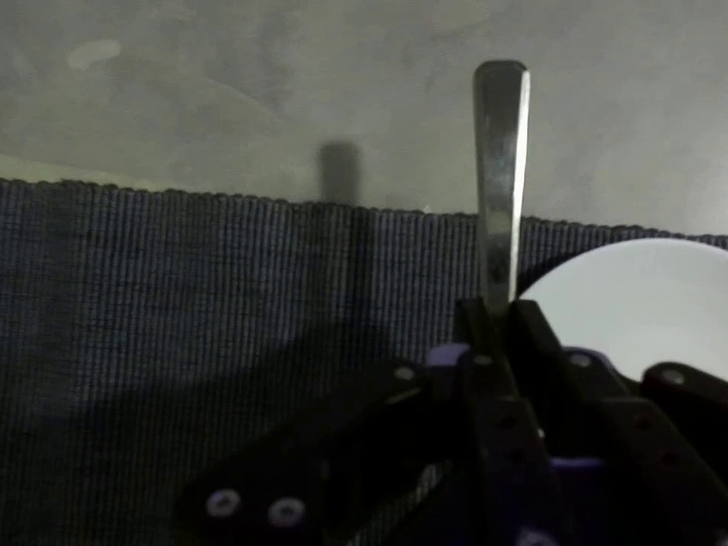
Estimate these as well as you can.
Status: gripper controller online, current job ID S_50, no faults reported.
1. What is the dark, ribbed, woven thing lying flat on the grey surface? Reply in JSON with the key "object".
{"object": "placemat"}
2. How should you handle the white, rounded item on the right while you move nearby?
Keep your gripper from knocking or pushing it, and move slowly around it.
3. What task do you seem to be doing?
Setting or clearing a table
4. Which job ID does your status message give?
The status message gives the job ID as S_50.
5. Distance of the point at (522, 321) from the lens? Roughly is fine. Tell me briefly.
Maybe 6 inches.
